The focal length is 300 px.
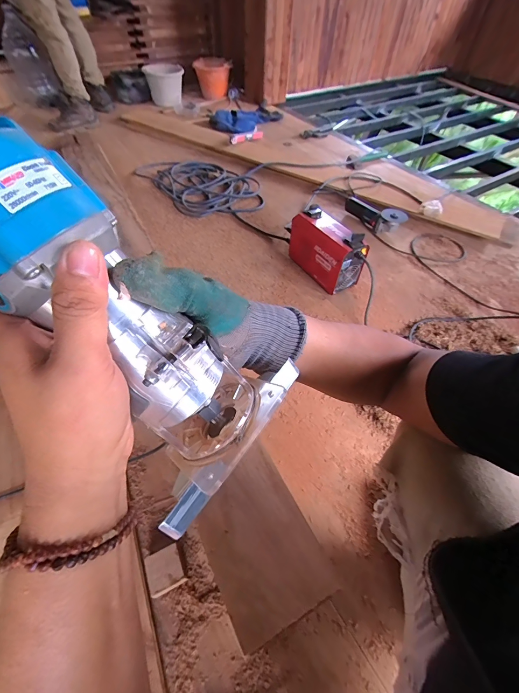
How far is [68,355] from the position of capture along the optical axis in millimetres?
137

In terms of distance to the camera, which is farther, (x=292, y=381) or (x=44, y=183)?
(x=292, y=381)

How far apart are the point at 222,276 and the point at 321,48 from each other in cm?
183.8

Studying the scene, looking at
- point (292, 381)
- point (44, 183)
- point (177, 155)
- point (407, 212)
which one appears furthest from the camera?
point (177, 155)

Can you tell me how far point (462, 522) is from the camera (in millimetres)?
304

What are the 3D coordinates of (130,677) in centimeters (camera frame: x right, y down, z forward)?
(-6.9, 17.5, 16.0)

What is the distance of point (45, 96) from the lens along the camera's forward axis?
1785 mm

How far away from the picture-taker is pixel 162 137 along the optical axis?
1.65 meters

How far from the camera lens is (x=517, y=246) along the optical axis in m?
1.17

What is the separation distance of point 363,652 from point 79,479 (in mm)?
623

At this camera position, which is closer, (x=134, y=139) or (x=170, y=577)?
(x=170, y=577)

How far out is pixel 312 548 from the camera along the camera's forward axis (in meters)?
0.51

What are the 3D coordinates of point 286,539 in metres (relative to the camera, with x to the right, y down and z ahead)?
(0.046, 0.333, 0.519)

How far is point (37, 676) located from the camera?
129 millimetres

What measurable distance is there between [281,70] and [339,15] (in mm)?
412

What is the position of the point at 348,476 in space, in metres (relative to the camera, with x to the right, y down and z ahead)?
(0.199, 0.289, 0.673)

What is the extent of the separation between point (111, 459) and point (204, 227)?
1.19m

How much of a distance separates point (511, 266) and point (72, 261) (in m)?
1.43

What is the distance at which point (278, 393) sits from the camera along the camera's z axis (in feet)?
0.74

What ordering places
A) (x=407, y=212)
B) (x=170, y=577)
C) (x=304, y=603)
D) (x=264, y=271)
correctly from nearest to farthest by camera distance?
(x=304, y=603), (x=170, y=577), (x=264, y=271), (x=407, y=212)

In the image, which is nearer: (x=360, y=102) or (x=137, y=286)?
(x=137, y=286)

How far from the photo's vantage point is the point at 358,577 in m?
0.56

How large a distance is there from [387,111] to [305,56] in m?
0.67
